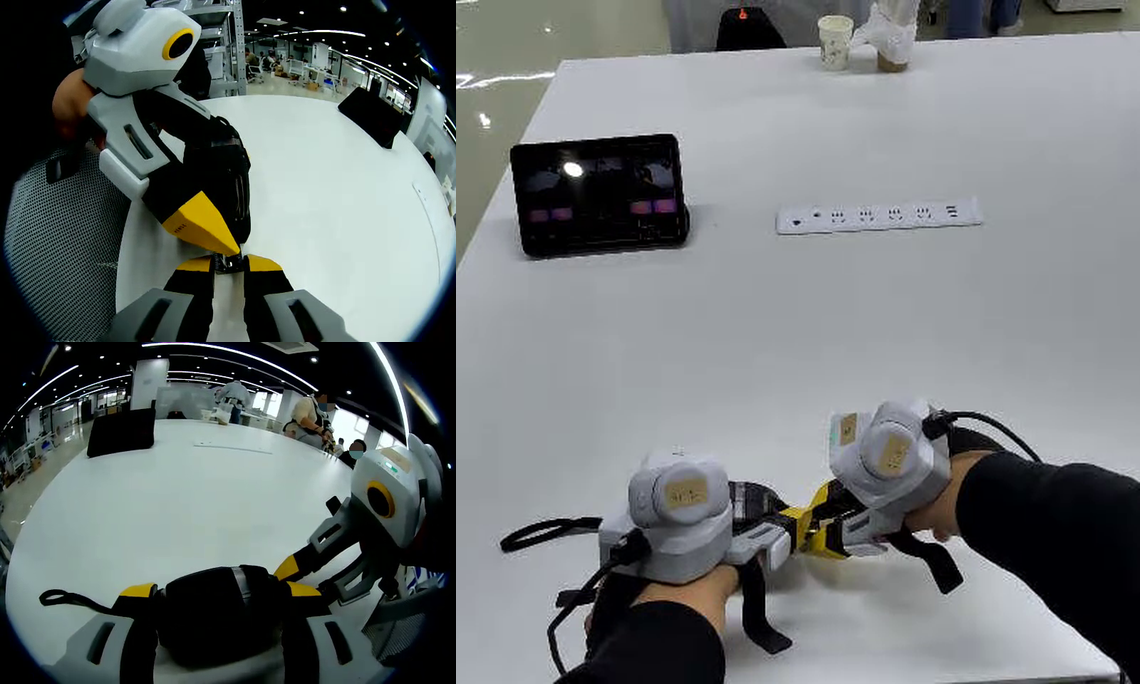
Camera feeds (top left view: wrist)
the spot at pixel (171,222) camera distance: 7.6 centimetres.
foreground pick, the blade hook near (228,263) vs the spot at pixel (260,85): The blade hook near (228,263).
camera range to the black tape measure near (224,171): 9.6 centimetres.
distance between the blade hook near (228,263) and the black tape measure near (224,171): 7.8 centimetres.
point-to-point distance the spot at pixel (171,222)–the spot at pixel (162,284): 8.6 centimetres.
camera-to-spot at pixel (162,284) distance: 10.6 centimetres.
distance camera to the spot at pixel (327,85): 265.4 centimetres.
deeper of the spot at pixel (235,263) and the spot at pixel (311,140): The spot at pixel (311,140).
